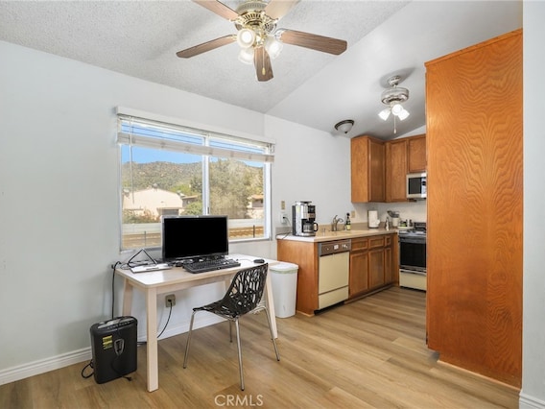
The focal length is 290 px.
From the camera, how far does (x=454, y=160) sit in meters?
2.19

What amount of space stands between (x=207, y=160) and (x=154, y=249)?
105cm

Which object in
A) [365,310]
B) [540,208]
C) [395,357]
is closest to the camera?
[540,208]

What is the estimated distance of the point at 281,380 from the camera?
2.03m

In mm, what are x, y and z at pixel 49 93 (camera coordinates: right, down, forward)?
(-1704, -845, 2178)

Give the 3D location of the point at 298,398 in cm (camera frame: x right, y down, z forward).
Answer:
(17, 123, 184)

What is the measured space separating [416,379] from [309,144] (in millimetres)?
2992

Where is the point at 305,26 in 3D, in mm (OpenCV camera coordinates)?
(269, -1458, 2376)

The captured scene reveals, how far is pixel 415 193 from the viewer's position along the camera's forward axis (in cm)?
451

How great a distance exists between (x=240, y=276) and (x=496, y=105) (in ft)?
6.99

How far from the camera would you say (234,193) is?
3331 mm

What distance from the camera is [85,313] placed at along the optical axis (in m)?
2.31

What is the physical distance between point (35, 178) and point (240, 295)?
1747 mm

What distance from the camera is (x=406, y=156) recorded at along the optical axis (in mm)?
4655

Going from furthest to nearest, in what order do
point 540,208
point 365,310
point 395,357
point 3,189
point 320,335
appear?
1. point 365,310
2. point 320,335
3. point 395,357
4. point 3,189
5. point 540,208

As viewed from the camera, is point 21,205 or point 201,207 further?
point 201,207

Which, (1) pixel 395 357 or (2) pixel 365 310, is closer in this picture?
(1) pixel 395 357

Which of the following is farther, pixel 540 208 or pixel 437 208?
pixel 437 208

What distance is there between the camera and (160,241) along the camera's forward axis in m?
2.75

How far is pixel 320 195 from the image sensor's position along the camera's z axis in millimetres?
4291

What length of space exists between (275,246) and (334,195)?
1.42m

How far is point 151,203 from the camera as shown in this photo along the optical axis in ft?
8.87

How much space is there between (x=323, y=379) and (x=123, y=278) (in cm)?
180
